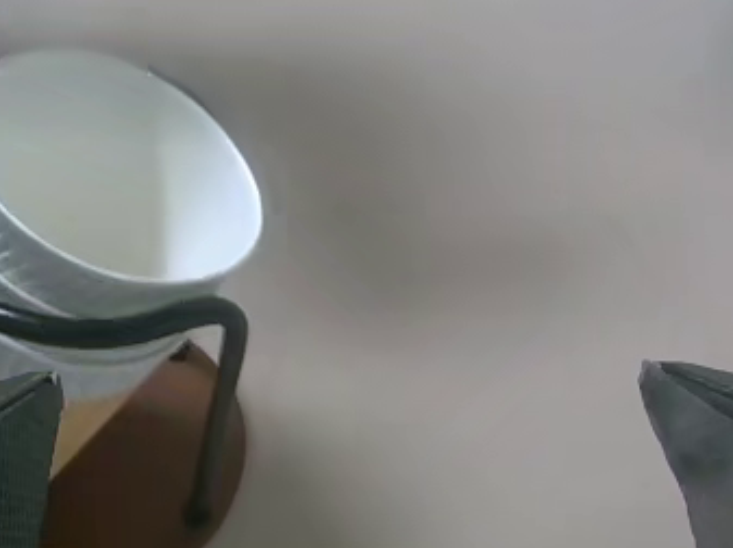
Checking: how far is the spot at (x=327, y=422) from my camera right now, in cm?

31 cm

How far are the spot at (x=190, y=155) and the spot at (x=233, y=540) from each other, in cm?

13 cm

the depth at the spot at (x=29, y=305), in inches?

6 in

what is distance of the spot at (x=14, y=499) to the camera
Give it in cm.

8 cm

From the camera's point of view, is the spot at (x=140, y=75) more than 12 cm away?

Yes

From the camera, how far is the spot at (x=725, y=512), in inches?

3 in

